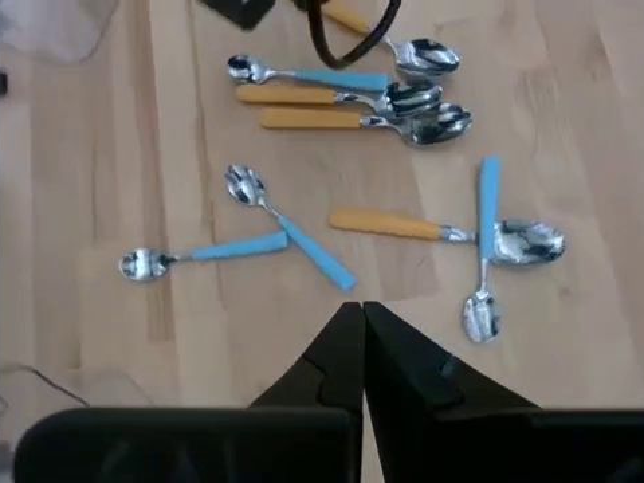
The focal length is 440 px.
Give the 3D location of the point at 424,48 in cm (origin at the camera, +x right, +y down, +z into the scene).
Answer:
(9.3, -17.4, 39.3)

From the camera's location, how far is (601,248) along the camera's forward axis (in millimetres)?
357

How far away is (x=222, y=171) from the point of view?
0.412 m

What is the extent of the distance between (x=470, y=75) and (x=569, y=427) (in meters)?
0.419

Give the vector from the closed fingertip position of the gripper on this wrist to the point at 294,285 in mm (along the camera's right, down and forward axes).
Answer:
(-34, 19, 273)

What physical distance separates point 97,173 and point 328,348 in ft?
1.395

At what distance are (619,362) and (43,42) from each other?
635mm

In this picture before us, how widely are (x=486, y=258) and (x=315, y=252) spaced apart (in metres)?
0.143

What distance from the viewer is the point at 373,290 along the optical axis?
1.223 ft

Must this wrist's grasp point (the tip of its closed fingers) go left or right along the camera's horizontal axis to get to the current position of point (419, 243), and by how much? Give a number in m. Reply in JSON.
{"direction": "right", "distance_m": 0.075}

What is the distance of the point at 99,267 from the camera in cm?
40.7

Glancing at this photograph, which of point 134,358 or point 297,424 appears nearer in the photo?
point 297,424

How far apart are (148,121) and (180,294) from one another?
0.588 ft

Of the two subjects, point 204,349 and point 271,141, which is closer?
point 204,349

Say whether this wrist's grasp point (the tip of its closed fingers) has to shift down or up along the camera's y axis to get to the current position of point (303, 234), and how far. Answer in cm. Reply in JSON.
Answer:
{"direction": "up", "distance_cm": 2.6}

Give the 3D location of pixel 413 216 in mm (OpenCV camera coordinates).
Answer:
(80, -22, 381)

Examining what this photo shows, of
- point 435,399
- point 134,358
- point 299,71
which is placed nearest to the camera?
point 435,399

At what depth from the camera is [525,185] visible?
1.230ft

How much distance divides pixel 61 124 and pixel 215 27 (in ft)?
0.620

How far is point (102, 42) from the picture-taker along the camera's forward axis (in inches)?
18.01

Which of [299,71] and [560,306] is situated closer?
[560,306]

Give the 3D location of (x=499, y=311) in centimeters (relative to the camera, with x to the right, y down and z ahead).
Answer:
(14.5, 5.8, 35.5)

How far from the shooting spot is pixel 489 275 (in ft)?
1.193

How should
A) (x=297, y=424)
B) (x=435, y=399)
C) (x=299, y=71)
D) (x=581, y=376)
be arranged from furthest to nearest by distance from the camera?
(x=299, y=71), (x=581, y=376), (x=435, y=399), (x=297, y=424)

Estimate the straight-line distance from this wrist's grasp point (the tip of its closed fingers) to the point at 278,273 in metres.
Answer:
0.281

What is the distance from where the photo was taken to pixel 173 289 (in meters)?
0.394

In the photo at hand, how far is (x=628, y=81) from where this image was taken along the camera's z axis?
0.382 m
